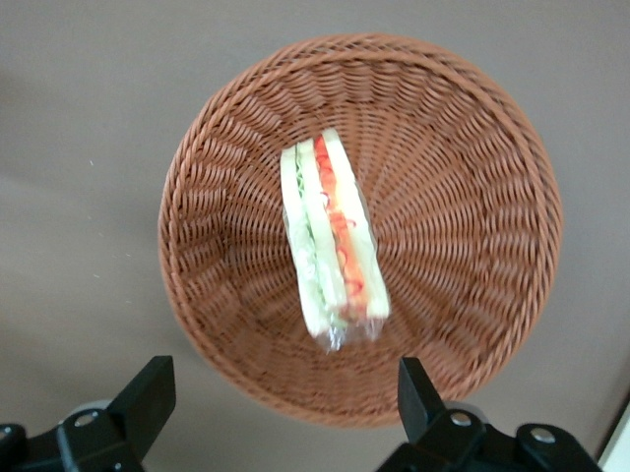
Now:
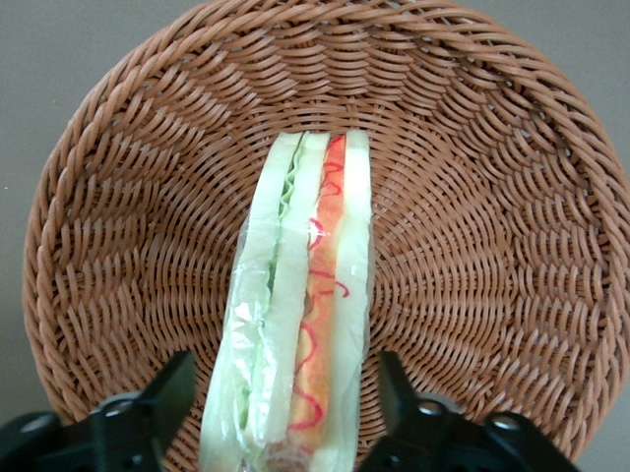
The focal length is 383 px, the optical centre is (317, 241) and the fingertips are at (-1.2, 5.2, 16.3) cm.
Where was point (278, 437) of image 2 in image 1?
[343, 302]
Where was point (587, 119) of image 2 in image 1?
[487, 84]
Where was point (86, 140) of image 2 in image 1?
[176, 201]
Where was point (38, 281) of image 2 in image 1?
[179, 293]
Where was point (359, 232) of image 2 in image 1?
[350, 189]
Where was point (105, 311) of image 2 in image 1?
[219, 304]
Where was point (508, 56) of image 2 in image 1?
[431, 58]
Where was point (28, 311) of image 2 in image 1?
[177, 313]
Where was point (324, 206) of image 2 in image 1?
[325, 182]
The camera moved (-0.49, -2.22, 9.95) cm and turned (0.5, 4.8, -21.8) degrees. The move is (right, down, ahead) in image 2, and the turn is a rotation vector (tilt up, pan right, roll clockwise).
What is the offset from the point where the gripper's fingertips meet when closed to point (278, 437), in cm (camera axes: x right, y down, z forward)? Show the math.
In image 1: (343, 302)
Lens distortion: small
Without the rotation = (343, 302) rotated by (-0.5, -4.8, 21.8) degrees = (286, 305)
Shift in y = 305 - 437 = -132 px
Pixels from centre = 305 - 241 = 64 px
Depth = (focal length × move down - pixels from centre × move ahead) / shift = (383 × (-2.22) - 64 × 9.95) / (-132) = (-850.26 - 636.8) / (-132) = -1487.06 / (-132) = 11.3 cm
Right of the camera = (x - centre x) × depth / focal length = (278 - 317) × 11.3 / 383 = -1.2 cm
Down from the camera = (y - centre y) × depth / focal length = (437 - 241) × 11.3 / 383 = 5.8 cm
From the fingertips = (right, down, depth) - fingertips = (-1.2, 5.8, 11.3) - (-1.2, 5.2, 16.3) = (0.0, 0.6, -5.0) cm
Is that point where the fingertips would close? no
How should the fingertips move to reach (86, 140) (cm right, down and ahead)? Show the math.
In image 1: (176, 201)
Lens distortion: small
Without the rotation = (176, 201) rotated by (-0.5, -4.8, 21.8) degrees = (165, 146)
Shift in x = 165 - 86 = 79 px
Pixels from centre = 165 - 317 = -152 px
Depth = (focal length × move right - pixels from centre × move ahead) / shift = (383 × (-0.49) - (-152) × 9.95) / 79 = (-187.67 - (-1512.4)) / 79 = 1324.73 / 79 = 16.8 cm
Right of the camera ≈ -10.3 cm
Down from the camera ≈ -4.5 cm
From the fingertips = (right, down, depth) - fingertips = (-10.3, -4.5, 16.8) - (-1.2, 5.2, 16.3) = (-9.1, -9.7, 0.5) cm
Is that point where the fingertips would close? no
